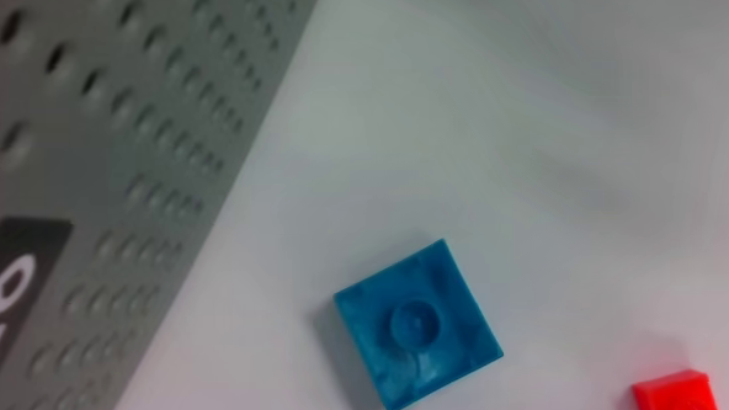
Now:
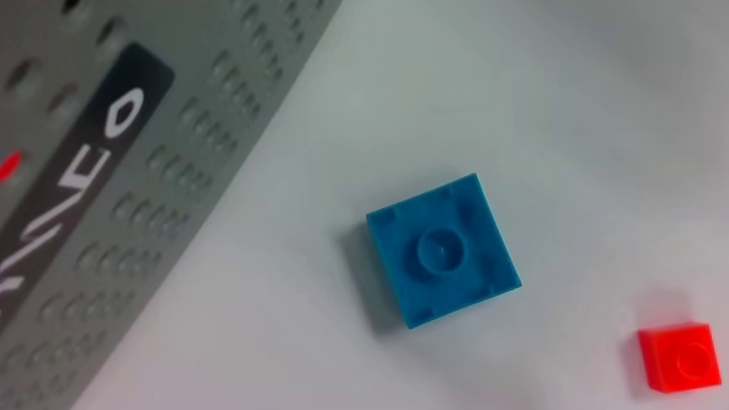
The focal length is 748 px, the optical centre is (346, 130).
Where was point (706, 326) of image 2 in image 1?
[704, 377]
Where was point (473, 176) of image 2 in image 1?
[442, 242]
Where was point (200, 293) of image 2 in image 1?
[167, 394]
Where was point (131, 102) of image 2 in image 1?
[18, 271]
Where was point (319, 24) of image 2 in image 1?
[262, 100]
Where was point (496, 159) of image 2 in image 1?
[466, 217]
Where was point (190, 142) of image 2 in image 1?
[116, 269]
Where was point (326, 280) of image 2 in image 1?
[300, 365]
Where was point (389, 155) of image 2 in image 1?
[354, 225]
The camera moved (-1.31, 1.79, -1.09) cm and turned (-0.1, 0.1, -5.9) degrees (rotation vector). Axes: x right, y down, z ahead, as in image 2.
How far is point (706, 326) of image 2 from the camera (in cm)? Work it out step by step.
Same point in image 1: (704, 377)
Lens distortion: small
Without the rotation = (704, 377) rotated by (0.1, -0.1, 5.9) degrees = (675, 411)
Parallax in y = 411 - 326 = 85 px
Pixels from centre = 411 - 130 = 281 px
Depth = (focal length * move down - pixels from centre * move ahead) / parallax = (748 * 1.79 - 281 * (-1.09)) / 85 = (1338.92 - (-306.29)) / 85 = 1645.21 / 85 = 19.4 cm
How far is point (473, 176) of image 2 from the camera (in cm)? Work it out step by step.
Same point in image 1: (442, 242)
Lens distortion: small
Without the rotation = (442, 242) rotated by (0.1, -0.1, 5.9) degrees = (429, 250)
Parallax in y = 250 - 176 = 74 px
Pixels from centre = 250 - 130 = 120 px
Depth = (focal length * move down - pixels from centre * move ahead) / parallax = (748 * 1.79 - 120 * (-1.09)) / 74 = (1338.92 - (-130.8)) / 74 = 1469.72 / 74 = 19.9 cm
